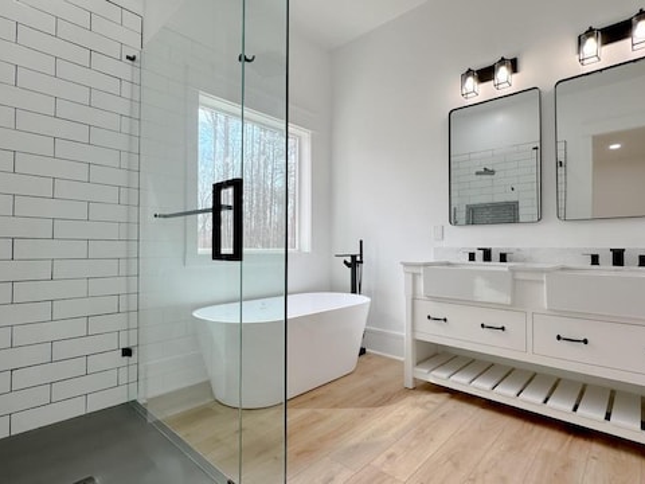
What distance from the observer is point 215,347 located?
60.5 inches

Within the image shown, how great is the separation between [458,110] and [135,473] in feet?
10.0

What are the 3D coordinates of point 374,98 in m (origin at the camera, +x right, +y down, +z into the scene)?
(0.49, -1.37, 3.33)

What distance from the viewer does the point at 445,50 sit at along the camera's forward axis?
2.87 m

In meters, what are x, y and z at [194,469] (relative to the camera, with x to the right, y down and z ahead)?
(-0.55, 0.97, 1.44)

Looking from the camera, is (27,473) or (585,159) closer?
(27,473)

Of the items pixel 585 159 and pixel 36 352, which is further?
pixel 585 159

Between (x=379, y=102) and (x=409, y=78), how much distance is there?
33 centimetres

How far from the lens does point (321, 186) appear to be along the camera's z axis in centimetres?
358

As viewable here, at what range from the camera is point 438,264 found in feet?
8.43

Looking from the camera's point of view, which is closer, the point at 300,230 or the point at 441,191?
the point at 441,191

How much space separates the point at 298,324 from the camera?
2199 millimetres

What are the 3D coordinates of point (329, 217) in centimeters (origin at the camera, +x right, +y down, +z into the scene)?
(7, -26, 364)

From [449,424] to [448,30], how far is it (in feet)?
9.48

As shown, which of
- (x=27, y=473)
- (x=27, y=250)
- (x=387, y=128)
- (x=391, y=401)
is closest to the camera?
(x=27, y=473)

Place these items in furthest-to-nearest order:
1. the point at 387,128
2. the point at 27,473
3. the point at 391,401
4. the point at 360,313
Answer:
1. the point at 387,128
2. the point at 360,313
3. the point at 391,401
4. the point at 27,473

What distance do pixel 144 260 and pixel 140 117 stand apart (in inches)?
32.5

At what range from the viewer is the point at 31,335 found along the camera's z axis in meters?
1.65

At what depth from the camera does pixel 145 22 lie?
2.03 meters

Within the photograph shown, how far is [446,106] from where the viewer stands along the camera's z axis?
2856mm

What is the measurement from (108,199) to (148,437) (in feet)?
4.20

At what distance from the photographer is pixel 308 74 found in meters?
3.44

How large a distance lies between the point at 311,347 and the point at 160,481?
3.66 feet
